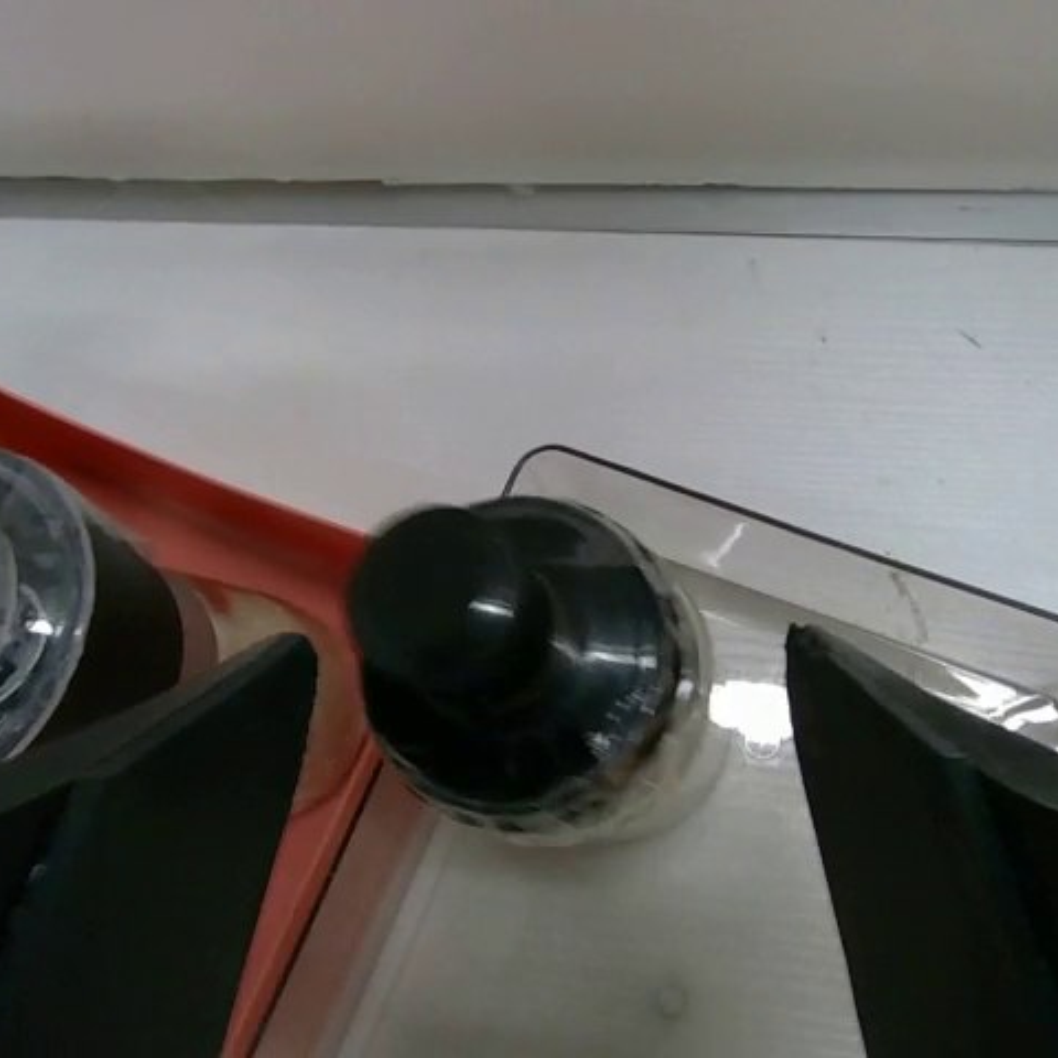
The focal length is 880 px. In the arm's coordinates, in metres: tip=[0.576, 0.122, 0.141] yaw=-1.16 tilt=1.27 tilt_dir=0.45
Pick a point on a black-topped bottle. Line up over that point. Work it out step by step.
Black-topped bottle: at (538, 666)
Going straight down, the gripper lands at: (549, 647)
Gap right in the image: about 0.003 m
Gap up in the image: about -0.010 m
Image right, in the arm's axes = (cos(yaw), sin(yaw)) = (cos(-1.16), sin(-1.16)) = (0.399, -0.917)
Image up, in the arm's axes = (-sin(yaw), cos(yaw)) = (0.917, 0.399)
Move = gap right * image right + gap up * image up = 0.003 * (0.399, -0.917) + (-0.010) * (0.917, 0.399) = (-0.008, -0.007) m
New position = tip + move = (0.576, 0.122) + (-0.008, -0.007) = (0.568, 0.115) m
Distance to move = sqrt((-0.008)^2 + (-0.007)^2) = 0.011 m
Lined up before moving (within 0.02 m)? 0.011 < 0.02, so yes
